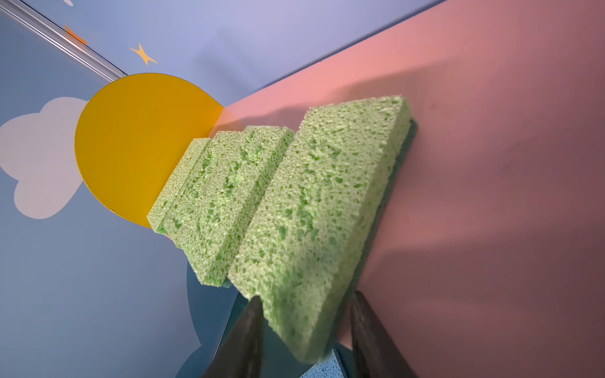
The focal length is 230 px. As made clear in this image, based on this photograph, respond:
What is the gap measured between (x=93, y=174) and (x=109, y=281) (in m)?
0.49

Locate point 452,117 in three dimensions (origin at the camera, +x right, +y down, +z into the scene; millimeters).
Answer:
(72, -33, 108)

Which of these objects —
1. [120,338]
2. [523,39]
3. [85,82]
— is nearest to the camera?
[523,39]

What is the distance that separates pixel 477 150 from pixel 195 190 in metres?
0.23

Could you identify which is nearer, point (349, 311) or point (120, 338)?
point (349, 311)

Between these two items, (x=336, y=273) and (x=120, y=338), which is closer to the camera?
(x=336, y=273)

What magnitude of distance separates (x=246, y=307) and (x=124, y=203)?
0.919ft

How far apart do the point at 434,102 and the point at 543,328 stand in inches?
3.71

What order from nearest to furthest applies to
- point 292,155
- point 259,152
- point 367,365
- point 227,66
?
point 367,365 → point 292,155 → point 259,152 → point 227,66

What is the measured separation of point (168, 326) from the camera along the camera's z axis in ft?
2.32

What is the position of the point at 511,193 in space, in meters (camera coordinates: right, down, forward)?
(0.078, 0.002, 0.084)

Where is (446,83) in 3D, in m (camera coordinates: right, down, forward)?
(0.075, -0.051, 0.115)

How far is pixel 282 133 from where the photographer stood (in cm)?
16.4

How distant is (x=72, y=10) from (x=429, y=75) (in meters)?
0.65

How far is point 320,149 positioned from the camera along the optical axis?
13.3 cm

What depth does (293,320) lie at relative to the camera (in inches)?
4.02

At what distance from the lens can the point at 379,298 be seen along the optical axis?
103mm

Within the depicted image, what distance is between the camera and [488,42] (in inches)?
4.18

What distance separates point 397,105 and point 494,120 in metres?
0.04

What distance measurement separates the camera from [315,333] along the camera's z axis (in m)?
0.10

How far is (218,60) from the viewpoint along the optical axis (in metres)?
0.40

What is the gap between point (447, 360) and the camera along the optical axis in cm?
8.2

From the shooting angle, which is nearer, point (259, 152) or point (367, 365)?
point (367, 365)
